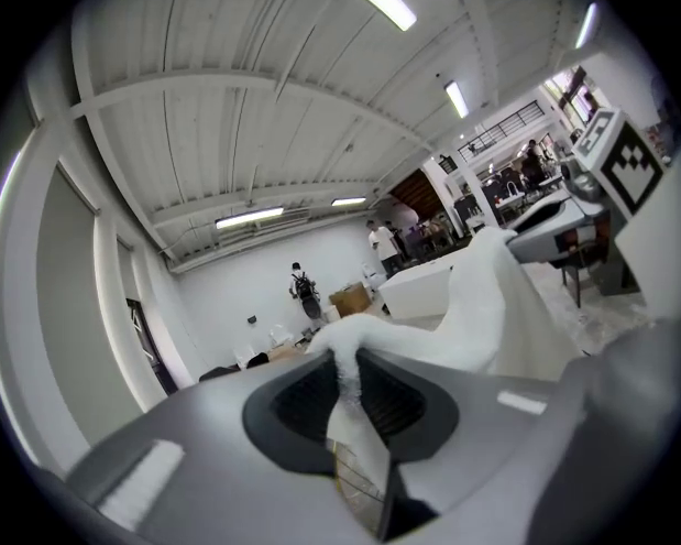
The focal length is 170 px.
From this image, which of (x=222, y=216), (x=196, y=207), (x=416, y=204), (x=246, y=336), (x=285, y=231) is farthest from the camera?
(x=416, y=204)

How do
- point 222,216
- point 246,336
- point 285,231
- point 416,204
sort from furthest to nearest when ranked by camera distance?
1. point 416,204
2. point 285,231
3. point 246,336
4. point 222,216

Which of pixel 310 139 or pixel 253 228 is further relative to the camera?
pixel 253 228

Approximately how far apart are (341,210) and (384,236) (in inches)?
80.29

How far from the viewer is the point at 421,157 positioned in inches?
130.94

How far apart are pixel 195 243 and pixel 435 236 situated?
5.416 metres

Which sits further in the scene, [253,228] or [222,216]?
[253,228]

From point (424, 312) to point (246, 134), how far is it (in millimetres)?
3026

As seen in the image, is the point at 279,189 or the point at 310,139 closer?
the point at 310,139

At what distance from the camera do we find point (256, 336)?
3.046m

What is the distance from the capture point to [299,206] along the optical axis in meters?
3.434

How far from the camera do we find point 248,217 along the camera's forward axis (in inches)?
92.86

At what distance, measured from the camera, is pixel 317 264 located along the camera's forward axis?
168.44 inches

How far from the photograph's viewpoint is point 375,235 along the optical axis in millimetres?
3464

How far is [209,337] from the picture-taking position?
2.544 metres

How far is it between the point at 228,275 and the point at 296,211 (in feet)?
6.629

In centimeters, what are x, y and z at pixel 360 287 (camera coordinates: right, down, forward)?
(47.1, 36.7, 388.6)

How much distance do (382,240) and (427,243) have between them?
1.553m

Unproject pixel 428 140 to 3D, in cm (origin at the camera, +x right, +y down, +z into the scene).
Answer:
(186.3, -278.0, 266.1)

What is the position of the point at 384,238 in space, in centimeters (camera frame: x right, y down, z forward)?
(94.1, -72.9, 341.5)

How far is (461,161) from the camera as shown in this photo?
3049 mm

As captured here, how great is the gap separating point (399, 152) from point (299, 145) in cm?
237.4

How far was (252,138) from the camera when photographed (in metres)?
1.402
